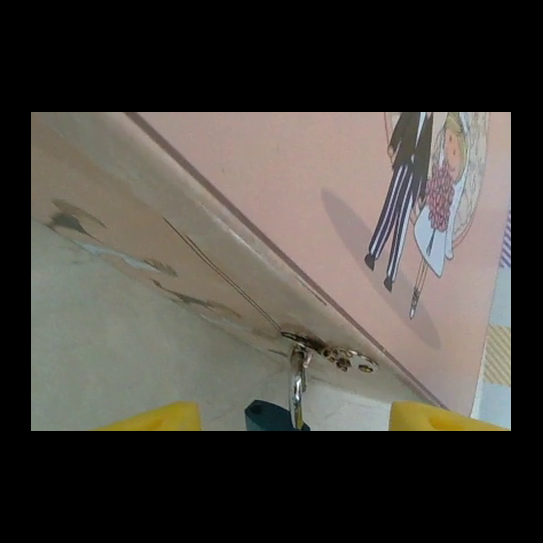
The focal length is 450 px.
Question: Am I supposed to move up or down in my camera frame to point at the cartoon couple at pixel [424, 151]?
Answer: up

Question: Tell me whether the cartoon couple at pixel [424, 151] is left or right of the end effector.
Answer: right

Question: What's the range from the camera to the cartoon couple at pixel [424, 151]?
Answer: around 15 centimetres

